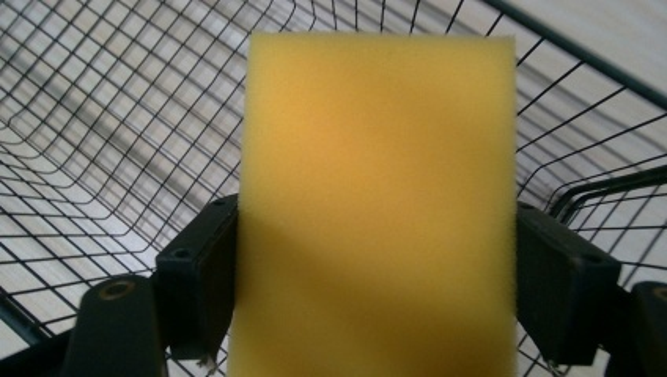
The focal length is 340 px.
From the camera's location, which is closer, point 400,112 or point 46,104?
point 400,112

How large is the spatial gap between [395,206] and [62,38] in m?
0.214

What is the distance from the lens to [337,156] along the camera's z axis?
8.2cm

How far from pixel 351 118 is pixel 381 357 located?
0.057m

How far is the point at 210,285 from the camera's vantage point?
0.069 m

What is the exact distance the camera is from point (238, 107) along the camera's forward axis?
175 millimetres

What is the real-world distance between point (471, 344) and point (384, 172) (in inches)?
1.79

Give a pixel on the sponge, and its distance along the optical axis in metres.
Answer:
[378,206], 0.081 metres

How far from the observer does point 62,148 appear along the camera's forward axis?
0.179 metres

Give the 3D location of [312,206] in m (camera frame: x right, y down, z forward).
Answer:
(-0.005, 0.004, 0.082)

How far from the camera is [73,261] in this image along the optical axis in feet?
0.559

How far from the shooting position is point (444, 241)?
8.1 centimetres

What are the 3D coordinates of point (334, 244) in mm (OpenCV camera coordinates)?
(1, 13, 81)

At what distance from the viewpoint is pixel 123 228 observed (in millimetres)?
171

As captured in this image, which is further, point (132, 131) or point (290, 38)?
point (132, 131)

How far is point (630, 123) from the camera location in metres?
0.159

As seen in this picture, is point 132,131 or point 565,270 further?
point 132,131

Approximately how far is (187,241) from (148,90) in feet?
0.468
